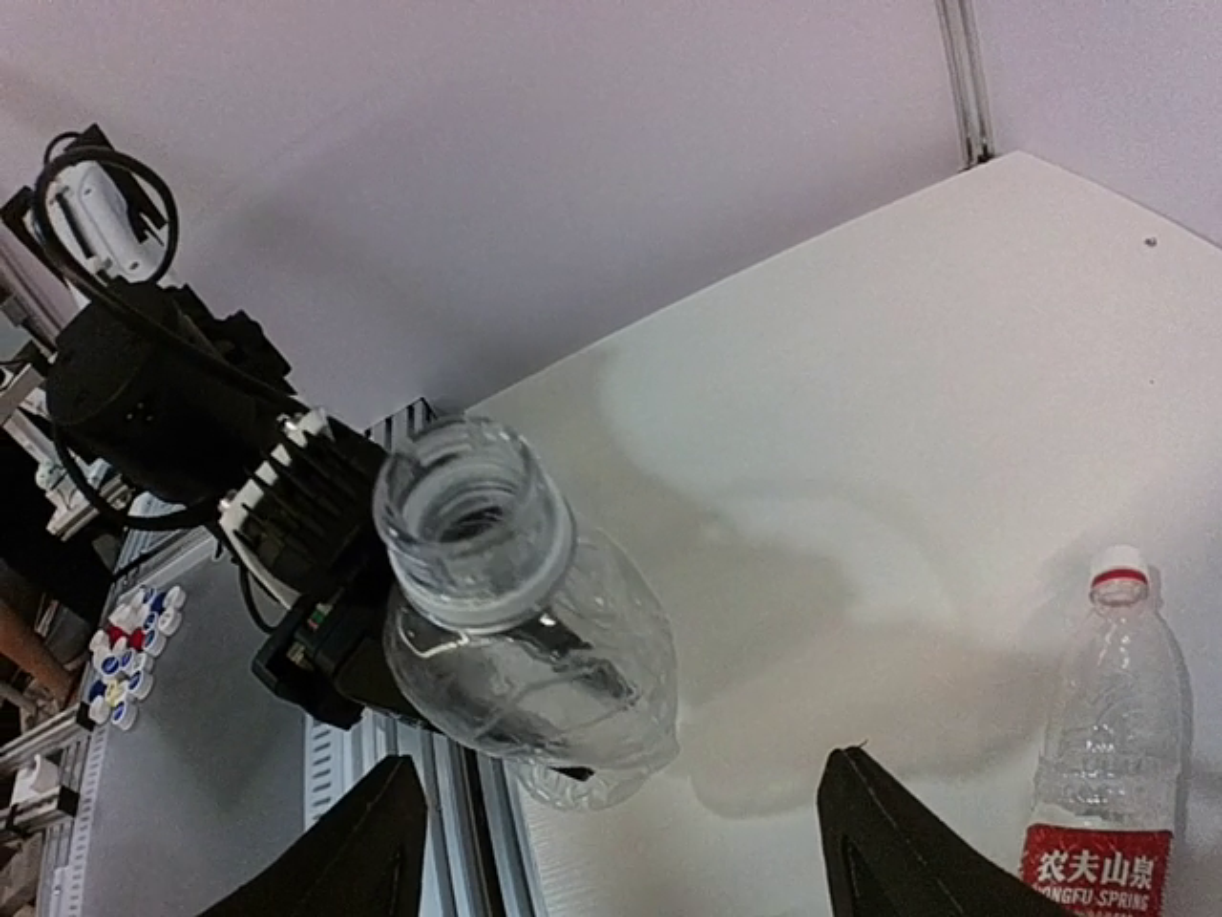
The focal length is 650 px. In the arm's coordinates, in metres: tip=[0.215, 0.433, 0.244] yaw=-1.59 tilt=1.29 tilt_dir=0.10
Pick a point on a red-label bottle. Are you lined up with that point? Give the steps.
Red-label bottle: at (1108, 746)
Going straight down, the gripper lands at: (817, 915)
Offset right in the picture ≈ 0.156 m
Offset up in the picture ≈ 0.039 m
Picture right, in the arm's axes = (cos(yaw), sin(yaw)) = (cos(-1.59), sin(-1.59)) = (-0.019, -1.000)
Picture up, in the arm's axes = (-sin(yaw), cos(yaw)) = (1.000, -0.019)
Move = offset right × picture right + offset up × picture up = 0.156 × (-0.019, -1.000) + 0.039 × (1.000, -0.019) = (0.036, -0.157) m
Target = tip + move = (0.215, 0.433) + (0.036, -0.157) = (0.251, 0.276) m
Distance to move = √(0.036² + (-0.157)²) = 0.161 m
Lined up (within 0.02 m)? 0.161 ≥ 0.02, so no
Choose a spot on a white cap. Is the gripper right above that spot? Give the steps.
White cap: at (1117, 566)
Going straight down, the gripper lands at: (817, 915)
Offset right in the picture ≈ 0.184 m
Offset up in the picture ≈ 0.111 m
Picture right, in the arm's axes = (cos(yaw), sin(yaw)) = (cos(-1.59), sin(-1.59)) = (-0.019, -1.000)
Picture up, in the arm's axes = (-sin(yaw), cos(yaw)) = (1.000, -0.019)
Move = offset right × picture right + offset up × picture up = 0.184 × (-0.019, -1.000) + 0.111 × (1.000, -0.019) = (0.108, -0.186) m
Target = tip + move = (0.215, 0.433) + (0.108, -0.186) = (0.323, 0.247) m
Distance to move = √(0.108² + (-0.186)²) = 0.215 m
Lined up (within 0.02 m)? 0.215 ≥ 0.02, so no
